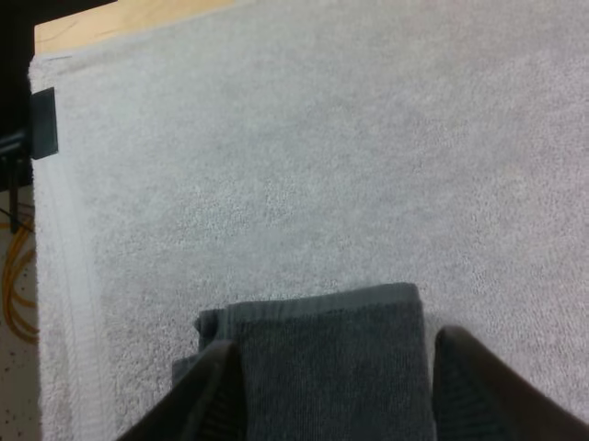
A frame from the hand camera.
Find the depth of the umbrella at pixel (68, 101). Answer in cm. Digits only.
Not in this picture
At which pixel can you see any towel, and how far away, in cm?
(324, 353), 33.9 centimetres
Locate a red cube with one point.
Not in frame
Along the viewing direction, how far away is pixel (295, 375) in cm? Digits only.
33.8
